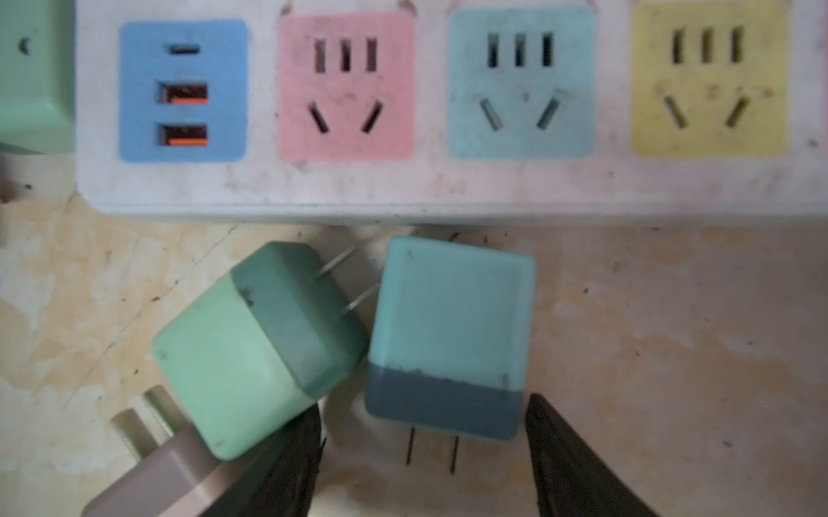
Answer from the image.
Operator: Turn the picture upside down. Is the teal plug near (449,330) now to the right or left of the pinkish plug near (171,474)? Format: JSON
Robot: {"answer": "left"}
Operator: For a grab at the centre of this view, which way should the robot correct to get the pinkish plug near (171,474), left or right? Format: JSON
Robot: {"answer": "left"}
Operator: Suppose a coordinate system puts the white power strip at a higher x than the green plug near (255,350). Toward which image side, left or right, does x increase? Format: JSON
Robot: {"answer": "right"}
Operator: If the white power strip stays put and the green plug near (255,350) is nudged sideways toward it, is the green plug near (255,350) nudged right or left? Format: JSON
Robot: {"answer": "right"}
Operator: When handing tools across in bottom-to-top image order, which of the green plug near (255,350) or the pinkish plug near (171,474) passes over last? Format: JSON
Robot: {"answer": "the green plug"}
